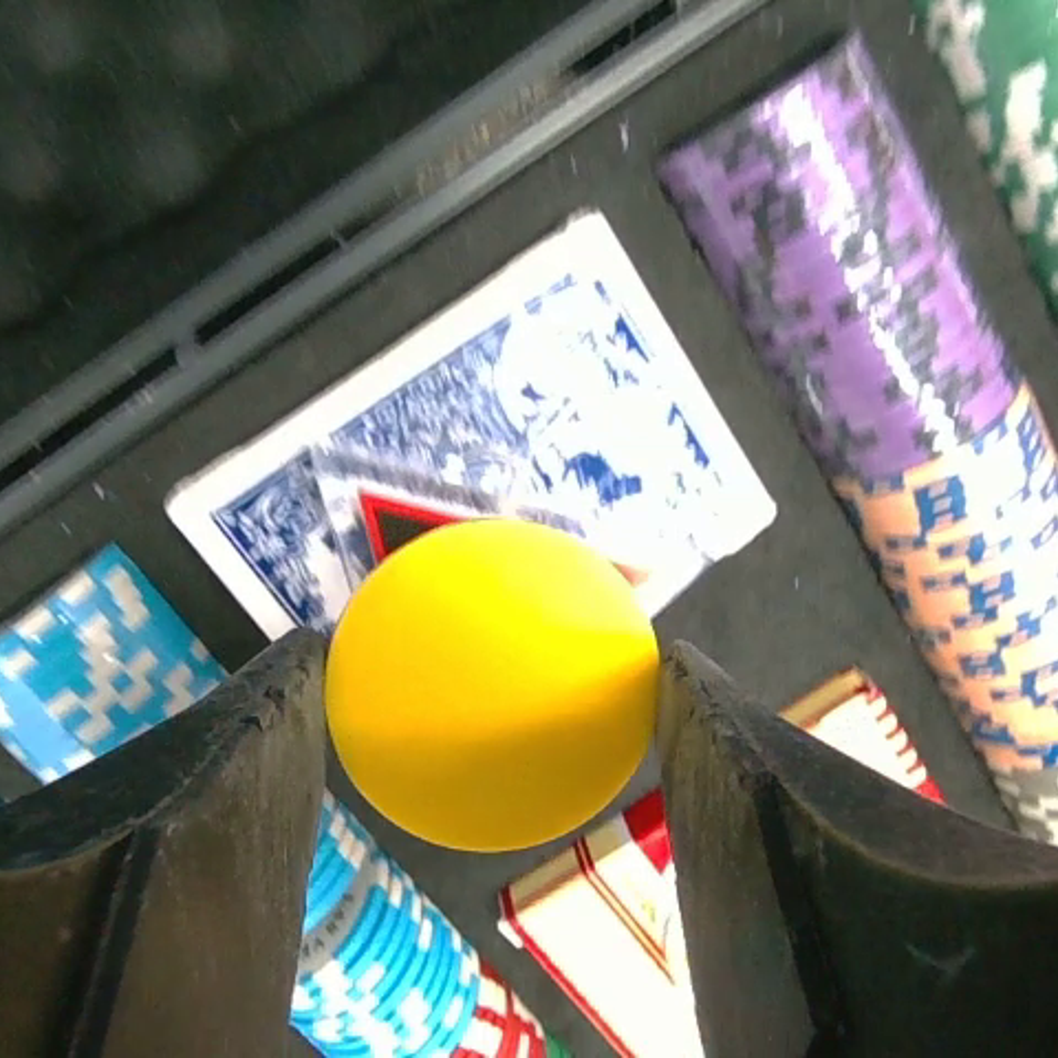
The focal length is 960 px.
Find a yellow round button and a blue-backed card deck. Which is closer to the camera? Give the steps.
Yellow round button: pixel (494, 655), depth: about 13.4 cm
Blue-backed card deck: pixel (534, 402), depth: about 16.4 cm
Depths: 13.4 < 16.4
Closer: yellow round button
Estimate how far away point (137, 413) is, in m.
0.164
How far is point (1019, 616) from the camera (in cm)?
17.8
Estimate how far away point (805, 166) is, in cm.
14.8
